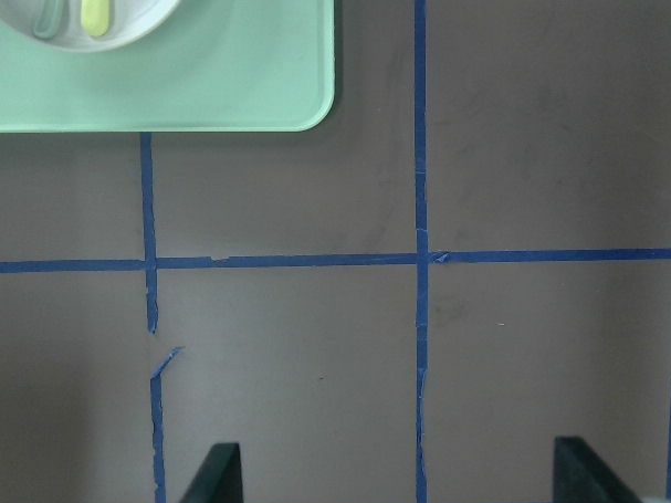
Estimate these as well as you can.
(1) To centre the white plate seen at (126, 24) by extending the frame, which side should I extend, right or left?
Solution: Left
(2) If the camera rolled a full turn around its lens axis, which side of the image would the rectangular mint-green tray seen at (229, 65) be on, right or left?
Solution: Left
